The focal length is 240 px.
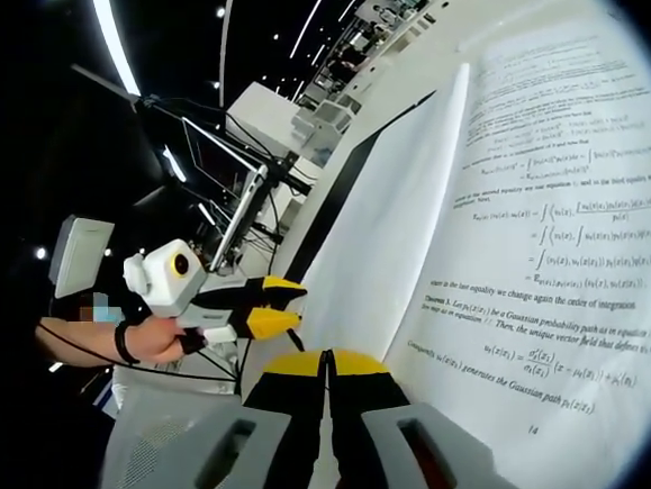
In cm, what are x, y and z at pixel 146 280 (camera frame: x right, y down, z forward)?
(-18.8, 3.7, 19.6)

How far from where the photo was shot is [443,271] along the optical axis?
97mm

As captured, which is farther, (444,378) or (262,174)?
(262,174)

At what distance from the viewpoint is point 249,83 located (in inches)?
159.61

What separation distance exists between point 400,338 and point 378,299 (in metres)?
0.04

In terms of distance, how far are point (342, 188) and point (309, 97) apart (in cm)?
537.8

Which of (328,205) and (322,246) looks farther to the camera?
(328,205)

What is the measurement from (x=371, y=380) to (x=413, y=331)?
3.1 centimetres

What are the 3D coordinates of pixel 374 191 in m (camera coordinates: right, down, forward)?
(0.048, -0.052, 0.225)

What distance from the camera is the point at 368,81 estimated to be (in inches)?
84.29

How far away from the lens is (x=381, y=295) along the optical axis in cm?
13.1

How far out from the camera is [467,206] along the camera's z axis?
100mm

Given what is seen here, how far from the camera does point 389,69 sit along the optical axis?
66.9cm

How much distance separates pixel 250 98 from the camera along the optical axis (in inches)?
155.01

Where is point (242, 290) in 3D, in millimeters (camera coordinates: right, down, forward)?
(-92, 51, 247)

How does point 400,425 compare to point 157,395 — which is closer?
point 400,425

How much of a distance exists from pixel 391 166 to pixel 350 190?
0.09 m

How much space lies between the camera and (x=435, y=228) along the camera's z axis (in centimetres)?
11.5

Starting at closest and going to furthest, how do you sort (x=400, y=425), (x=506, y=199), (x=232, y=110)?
(x=400, y=425) < (x=506, y=199) < (x=232, y=110)

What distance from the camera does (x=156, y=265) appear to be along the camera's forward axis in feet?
0.64

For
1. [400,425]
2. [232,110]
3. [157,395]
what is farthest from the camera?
[232,110]

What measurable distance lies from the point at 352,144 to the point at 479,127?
377 mm

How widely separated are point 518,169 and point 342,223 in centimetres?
19.9
